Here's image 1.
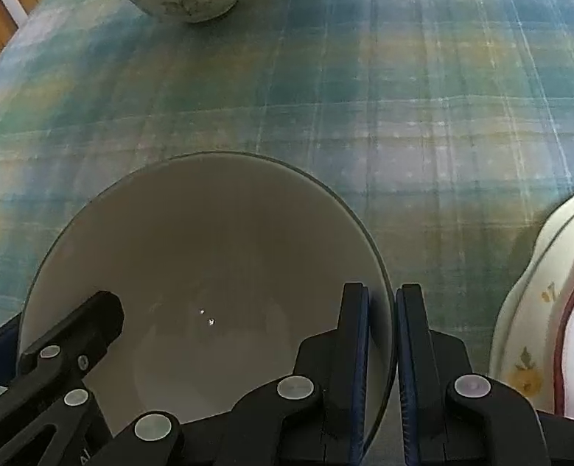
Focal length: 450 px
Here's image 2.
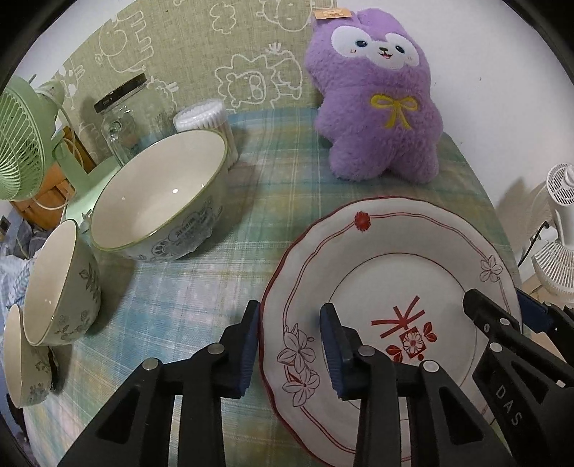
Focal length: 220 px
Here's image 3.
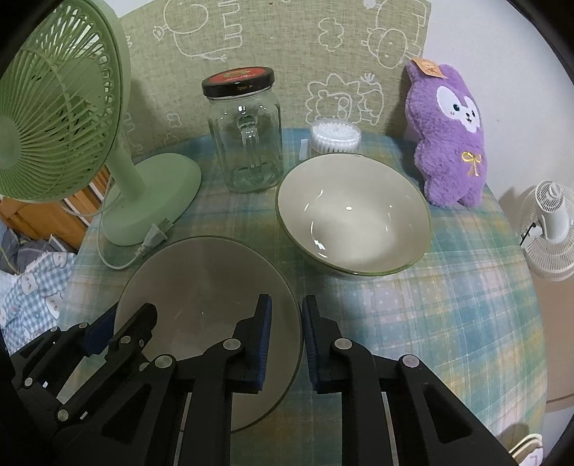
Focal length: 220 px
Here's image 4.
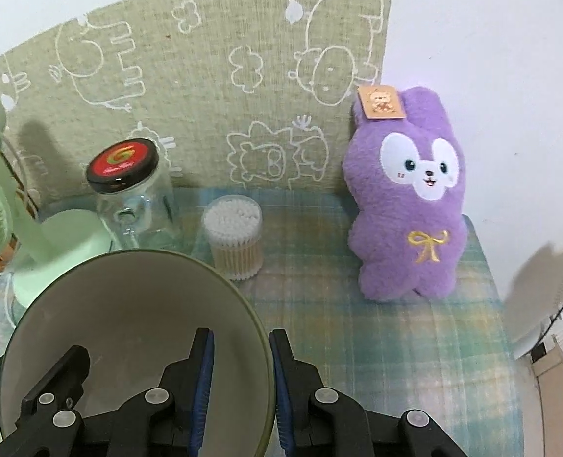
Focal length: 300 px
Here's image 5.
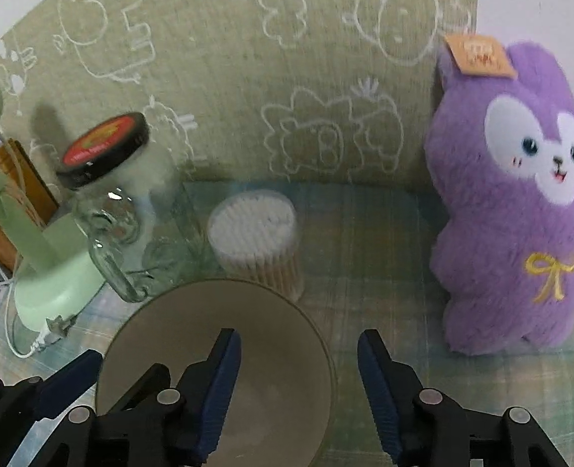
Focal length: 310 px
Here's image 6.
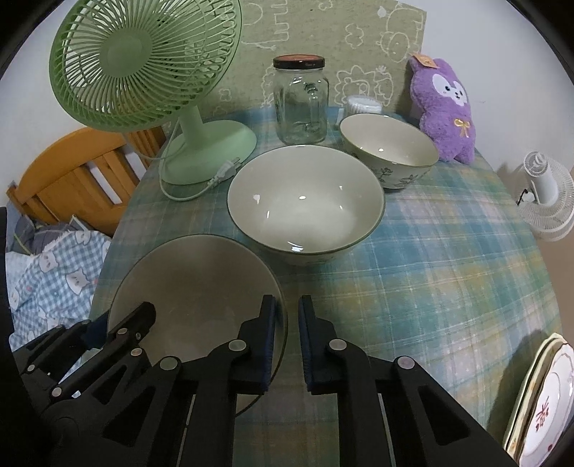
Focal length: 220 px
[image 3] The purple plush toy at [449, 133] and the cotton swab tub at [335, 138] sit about 6.1 inches from each other.
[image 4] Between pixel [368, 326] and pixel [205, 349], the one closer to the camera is pixel [205, 349].
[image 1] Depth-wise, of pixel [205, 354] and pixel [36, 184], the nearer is pixel [205, 354].
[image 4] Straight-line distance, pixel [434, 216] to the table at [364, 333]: 5.2 inches.
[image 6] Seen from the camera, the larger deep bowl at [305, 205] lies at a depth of 8.5 inches.
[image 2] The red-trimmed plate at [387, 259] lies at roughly 5.7 inches from the camera.
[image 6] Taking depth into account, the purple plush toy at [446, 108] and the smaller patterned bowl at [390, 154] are 6.9 inches apart.
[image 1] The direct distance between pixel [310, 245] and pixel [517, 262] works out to 4.0 inches.
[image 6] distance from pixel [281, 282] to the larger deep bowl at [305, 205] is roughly 3.1 inches
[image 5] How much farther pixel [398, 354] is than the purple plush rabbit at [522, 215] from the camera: 2.2 inches.
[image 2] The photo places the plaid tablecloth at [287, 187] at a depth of 8.0 inches.
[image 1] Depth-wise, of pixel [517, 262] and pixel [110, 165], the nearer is pixel [517, 262].
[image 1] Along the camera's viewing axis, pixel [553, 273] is 5.4 inches out.
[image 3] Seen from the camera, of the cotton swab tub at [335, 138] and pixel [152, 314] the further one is the cotton swab tub at [335, 138].
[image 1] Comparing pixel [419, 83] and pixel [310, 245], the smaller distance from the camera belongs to pixel [310, 245].
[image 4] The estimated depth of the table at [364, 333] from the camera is 11.0 inches.
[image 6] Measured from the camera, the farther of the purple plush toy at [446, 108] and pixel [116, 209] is pixel [116, 209].
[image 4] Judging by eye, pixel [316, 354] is 10.4 inches from the camera.
